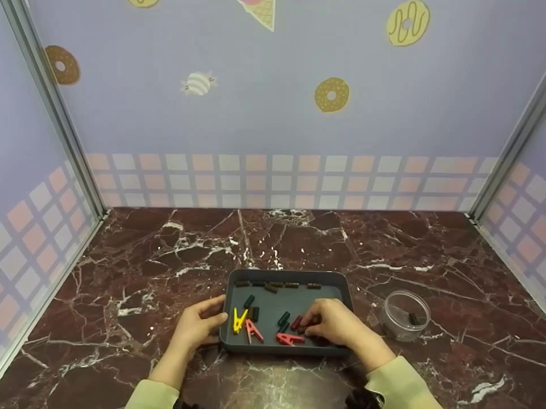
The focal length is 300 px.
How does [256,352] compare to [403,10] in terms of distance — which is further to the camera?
[403,10]

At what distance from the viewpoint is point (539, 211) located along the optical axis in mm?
799

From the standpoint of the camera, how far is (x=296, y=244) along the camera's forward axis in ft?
2.706

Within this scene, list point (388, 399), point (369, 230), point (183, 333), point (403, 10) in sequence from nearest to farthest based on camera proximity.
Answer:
point (388, 399) < point (183, 333) < point (403, 10) < point (369, 230)

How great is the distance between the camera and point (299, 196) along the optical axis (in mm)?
949

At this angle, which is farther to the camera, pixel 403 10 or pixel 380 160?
pixel 380 160

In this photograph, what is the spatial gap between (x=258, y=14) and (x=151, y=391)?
75.3 cm

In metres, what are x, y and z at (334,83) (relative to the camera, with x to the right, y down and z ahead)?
(0.153, -0.301, 0.757)

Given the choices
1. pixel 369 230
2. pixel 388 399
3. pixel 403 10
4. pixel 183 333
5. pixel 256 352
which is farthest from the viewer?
pixel 369 230

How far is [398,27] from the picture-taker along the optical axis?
68.8 centimetres

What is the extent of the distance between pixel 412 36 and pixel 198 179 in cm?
65.6

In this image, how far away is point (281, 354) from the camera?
1.903 ft

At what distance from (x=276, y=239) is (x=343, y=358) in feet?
1.154

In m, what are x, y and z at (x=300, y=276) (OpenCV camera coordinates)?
(0.068, 0.175, 0.729)

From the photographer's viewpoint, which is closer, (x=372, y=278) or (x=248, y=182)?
(x=372, y=278)

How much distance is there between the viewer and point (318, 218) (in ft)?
3.009

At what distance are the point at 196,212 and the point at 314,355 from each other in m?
0.540

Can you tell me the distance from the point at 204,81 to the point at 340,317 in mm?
620

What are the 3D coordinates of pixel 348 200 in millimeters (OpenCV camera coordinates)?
(239, -12, 964)

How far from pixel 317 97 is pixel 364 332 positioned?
0.559 m

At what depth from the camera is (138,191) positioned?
924mm

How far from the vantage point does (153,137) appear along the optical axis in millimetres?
836

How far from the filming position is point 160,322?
0.619 metres
